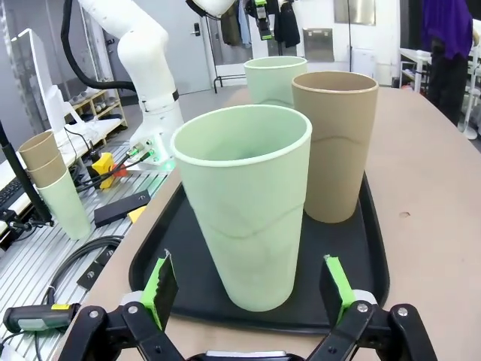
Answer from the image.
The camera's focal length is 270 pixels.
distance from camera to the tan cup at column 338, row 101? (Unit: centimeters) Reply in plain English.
From the viewpoint of this photo, the tan cup at column 338, row 101 is 21.3 cm away.
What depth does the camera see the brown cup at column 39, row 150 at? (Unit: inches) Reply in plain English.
From where the picture was taken, the brown cup at column 39, row 150 is about 16.4 in away.
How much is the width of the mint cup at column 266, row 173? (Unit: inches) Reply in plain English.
The physical width of the mint cup at column 266, row 173 comes out to 2.8 in.
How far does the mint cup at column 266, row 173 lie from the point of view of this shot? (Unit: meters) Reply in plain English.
From the viewpoint of this photo, the mint cup at column 266, row 173 is 0.134 m away.
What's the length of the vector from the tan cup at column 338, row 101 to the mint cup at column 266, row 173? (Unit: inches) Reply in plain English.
Between the tan cup at column 338, row 101 and the mint cup at column 266, row 173, the distance is 4.8 in.
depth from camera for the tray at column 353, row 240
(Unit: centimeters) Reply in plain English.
The camera is separated from the tray at column 353, row 240 by 27.8 cm.
